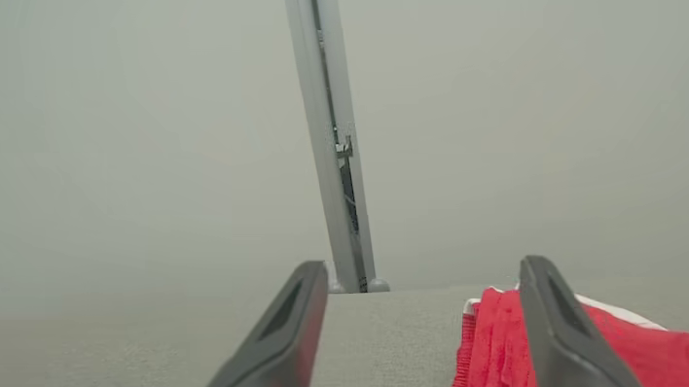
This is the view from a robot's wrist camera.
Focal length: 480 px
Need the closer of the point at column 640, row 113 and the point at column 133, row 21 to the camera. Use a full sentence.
Between the point at column 133, row 21 and the point at column 640, row 113, the nearer to the camera turns out to be the point at column 640, row 113.

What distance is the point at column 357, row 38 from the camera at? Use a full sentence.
The camera sees the point at column 357, row 38 at a depth of 71.4 cm.

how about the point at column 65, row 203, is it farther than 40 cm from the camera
Yes.

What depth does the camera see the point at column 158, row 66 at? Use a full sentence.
The camera's distance to the point at column 158, row 66 comes out to 77.8 cm.

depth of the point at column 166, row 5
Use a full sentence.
The image puts the point at column 166, row 5 at a depth of 74.0 cm.

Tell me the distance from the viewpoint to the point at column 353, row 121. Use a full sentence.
From the viewpoint of this photo, the point at column 353, row 121 is 75.6 cm away.

